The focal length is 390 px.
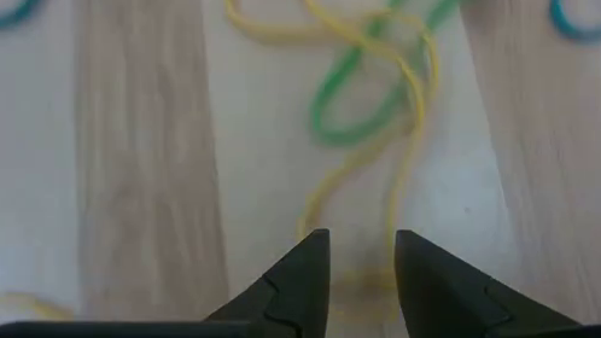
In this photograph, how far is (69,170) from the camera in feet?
0.435

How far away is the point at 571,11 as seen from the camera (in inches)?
4.95

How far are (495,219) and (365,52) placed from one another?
0.068 metres

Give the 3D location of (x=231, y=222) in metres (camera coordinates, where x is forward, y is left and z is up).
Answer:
(0.123, 0.021, -0.017)

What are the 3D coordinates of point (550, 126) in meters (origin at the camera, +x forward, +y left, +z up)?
(0.119, -0.080, 0.014)

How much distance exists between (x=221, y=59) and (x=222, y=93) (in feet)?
0.040

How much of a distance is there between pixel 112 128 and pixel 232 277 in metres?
0.064

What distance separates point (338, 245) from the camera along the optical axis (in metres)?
0.118

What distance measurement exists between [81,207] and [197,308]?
0.166 feet

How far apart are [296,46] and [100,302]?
10.3 centimetres

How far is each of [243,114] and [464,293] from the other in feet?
0.293

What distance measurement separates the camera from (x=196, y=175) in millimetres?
128

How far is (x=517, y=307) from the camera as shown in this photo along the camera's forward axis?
61 mm

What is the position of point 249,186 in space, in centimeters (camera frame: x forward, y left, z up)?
(12.5, 1.6, -0.6)

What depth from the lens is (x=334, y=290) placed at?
11.6 cm

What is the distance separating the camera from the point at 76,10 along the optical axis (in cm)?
14.5

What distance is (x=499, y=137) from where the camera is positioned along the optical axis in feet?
0.393

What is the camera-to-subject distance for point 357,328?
113 millimetres
